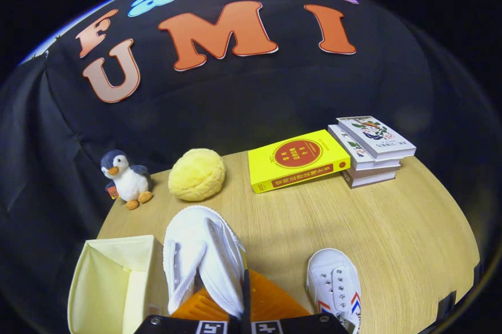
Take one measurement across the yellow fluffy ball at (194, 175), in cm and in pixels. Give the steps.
Actual span ≈ 14.9 cm
Edge pixels: (168, 175), (225, 175)
Apparent span = 225 − 168 = 57 px
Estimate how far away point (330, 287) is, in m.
0.225
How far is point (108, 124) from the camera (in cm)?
63.1
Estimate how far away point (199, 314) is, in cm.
8.0
